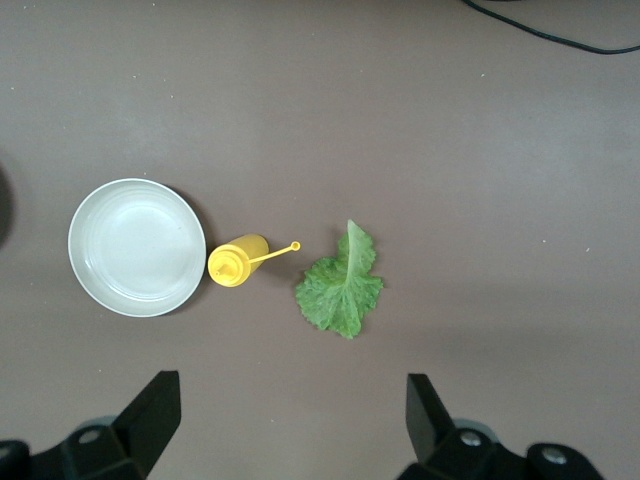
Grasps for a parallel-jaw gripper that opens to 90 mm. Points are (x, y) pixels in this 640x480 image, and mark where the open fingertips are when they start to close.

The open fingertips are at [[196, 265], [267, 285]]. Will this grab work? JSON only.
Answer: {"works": true}

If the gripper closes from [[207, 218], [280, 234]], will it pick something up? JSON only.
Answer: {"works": false, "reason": "misses"}

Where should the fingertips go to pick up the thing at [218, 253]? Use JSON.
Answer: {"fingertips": [[208, 255], [263, 267]]}

